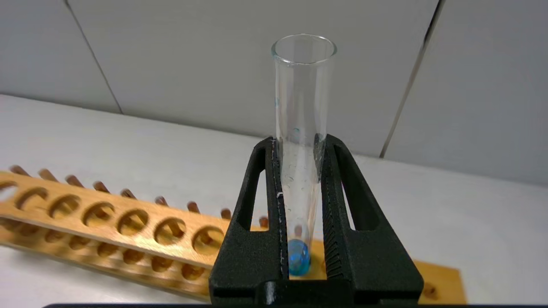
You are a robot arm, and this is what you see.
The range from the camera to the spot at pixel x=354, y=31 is 26.7 cm.
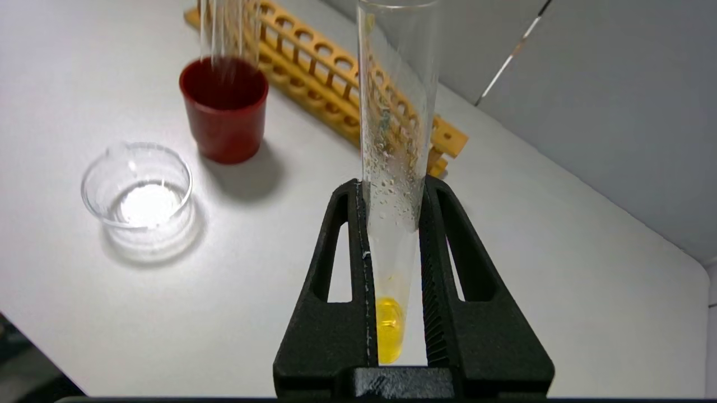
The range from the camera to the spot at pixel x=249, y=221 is 38.0 cm.
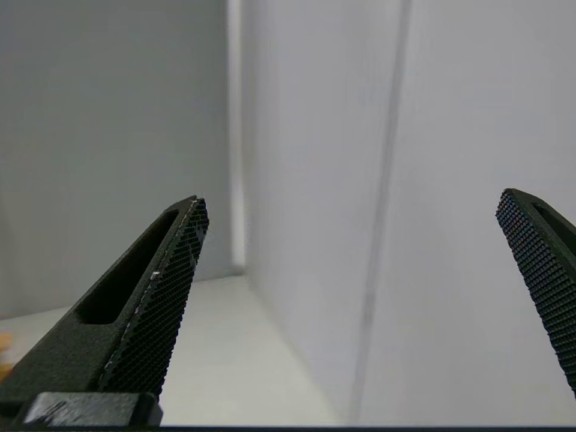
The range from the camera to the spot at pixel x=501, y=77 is 24.7 cm.
